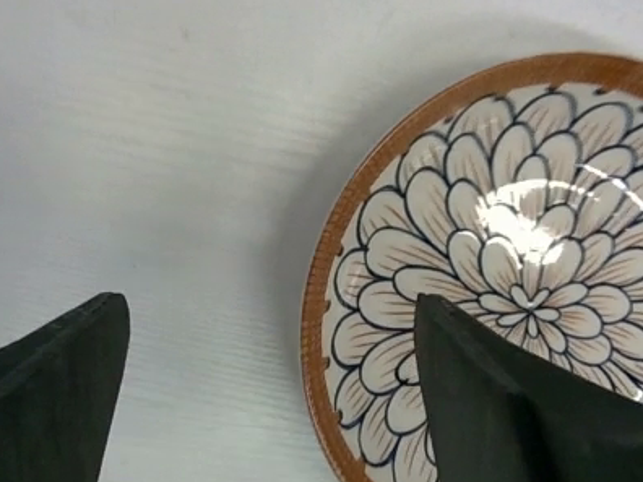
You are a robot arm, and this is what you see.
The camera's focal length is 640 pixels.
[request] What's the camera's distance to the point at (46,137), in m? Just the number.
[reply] 0.227
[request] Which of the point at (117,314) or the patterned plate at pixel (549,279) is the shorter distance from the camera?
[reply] point at (117,314)
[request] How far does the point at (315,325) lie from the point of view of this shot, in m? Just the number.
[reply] 0.218
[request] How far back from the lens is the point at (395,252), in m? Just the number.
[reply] 0.243
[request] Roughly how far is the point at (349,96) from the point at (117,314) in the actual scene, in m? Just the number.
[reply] 0.136
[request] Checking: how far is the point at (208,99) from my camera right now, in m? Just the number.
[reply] 0.236
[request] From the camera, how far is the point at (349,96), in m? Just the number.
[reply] 0.246
